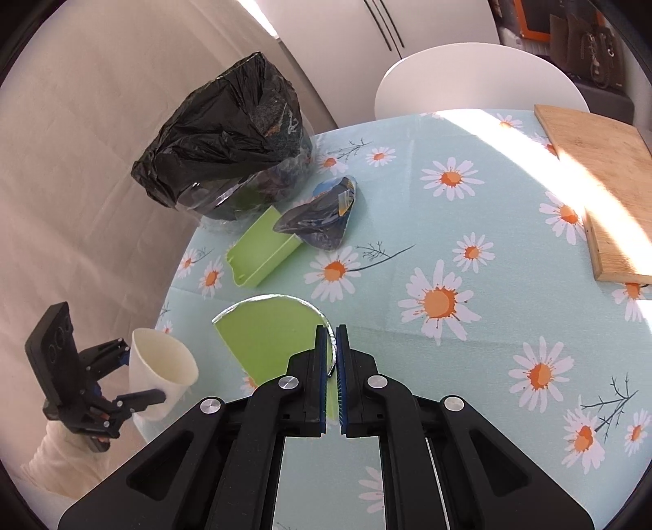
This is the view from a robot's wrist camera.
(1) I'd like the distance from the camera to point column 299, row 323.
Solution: Point column 299, row 323 sits about 13.5 cm away.
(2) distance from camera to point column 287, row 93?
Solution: Roughly 22.7 cm.
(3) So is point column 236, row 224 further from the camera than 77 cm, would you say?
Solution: no
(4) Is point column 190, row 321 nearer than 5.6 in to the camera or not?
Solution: no
